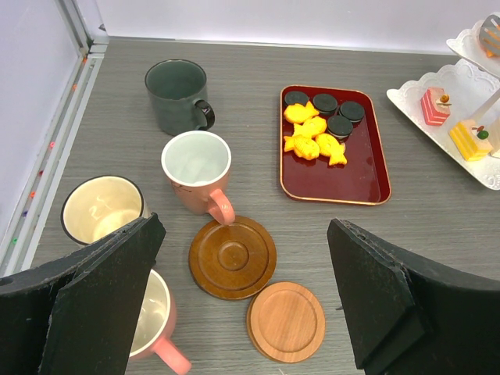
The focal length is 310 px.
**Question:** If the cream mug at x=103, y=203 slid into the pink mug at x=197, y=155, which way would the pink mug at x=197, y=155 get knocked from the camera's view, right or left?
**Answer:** right

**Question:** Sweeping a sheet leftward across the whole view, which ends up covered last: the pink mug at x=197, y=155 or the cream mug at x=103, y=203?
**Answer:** the cream mug

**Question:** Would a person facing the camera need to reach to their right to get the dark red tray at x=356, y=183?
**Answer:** no

